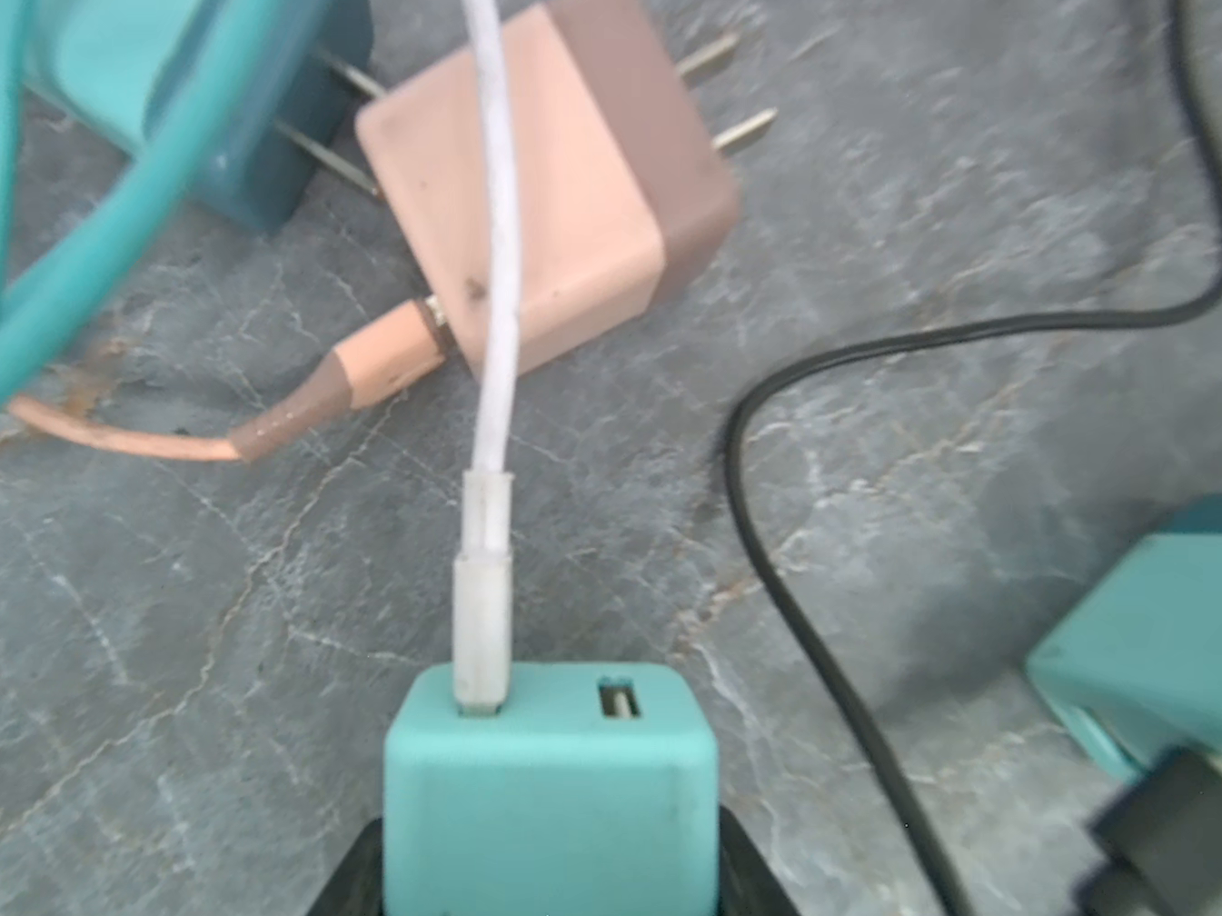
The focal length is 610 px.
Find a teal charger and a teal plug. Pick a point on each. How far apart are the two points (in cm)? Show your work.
Teal charger: pixel (548, 821), depth ≈ 6.9 cm
Teal plug: pixel (124, 17), depth ≈ 8.3 cm
Difference across the image ≈ 11.1 cm
Depth difference = 8.3 - 6.9 = 1.4 cm
Distance = sqrt(difference across the image^2 + depth difference^2) = sqrt(11.1^2 + 1.4^2) = 11.2 cm
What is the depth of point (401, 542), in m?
0.109
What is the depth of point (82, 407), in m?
0.109
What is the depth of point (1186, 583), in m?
0.095
